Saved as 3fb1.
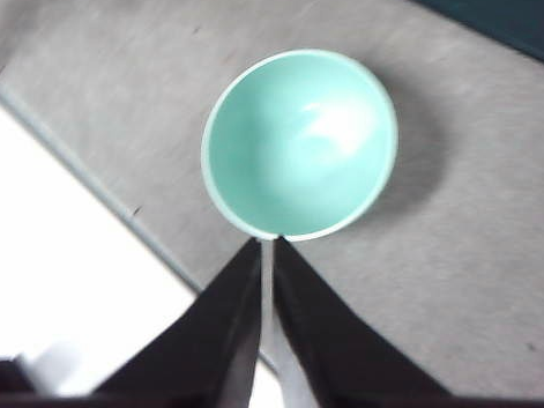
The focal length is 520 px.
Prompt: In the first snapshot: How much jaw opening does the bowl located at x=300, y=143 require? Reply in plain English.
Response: About 12.0 cm, judging by the image.

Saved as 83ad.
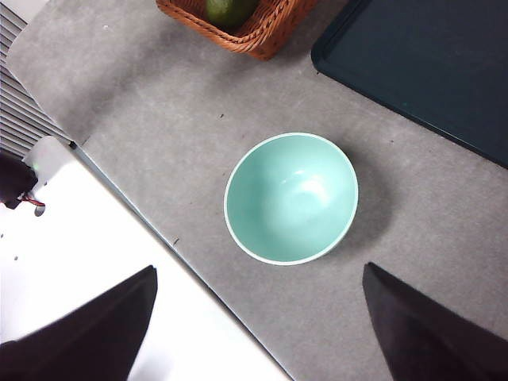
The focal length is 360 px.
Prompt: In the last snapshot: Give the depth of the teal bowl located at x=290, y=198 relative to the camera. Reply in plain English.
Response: Maybe 36.2 cm.

